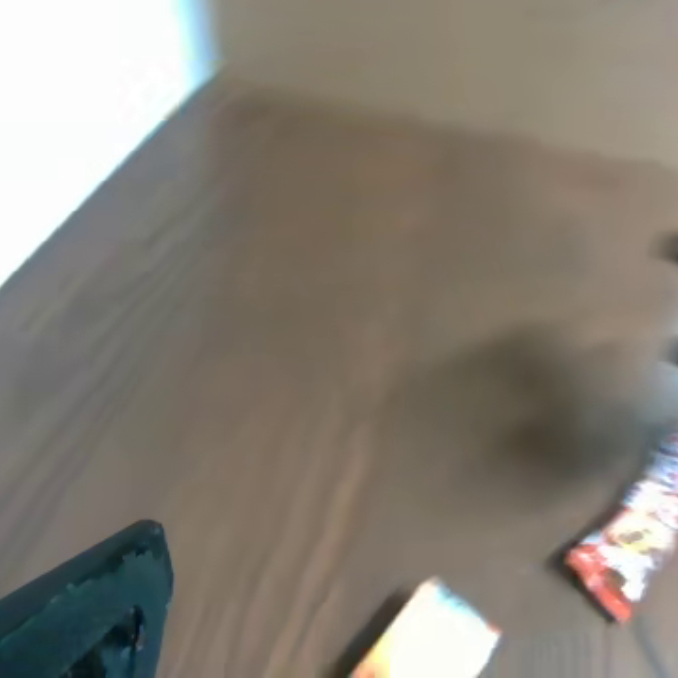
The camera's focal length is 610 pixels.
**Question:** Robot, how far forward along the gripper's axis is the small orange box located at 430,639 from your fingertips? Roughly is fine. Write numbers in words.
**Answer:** Seventeen centimetres

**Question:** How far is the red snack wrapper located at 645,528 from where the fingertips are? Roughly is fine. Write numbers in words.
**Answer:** Forty centimetres

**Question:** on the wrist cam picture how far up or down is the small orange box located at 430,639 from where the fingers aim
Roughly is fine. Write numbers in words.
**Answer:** Twenty-three centimetres down

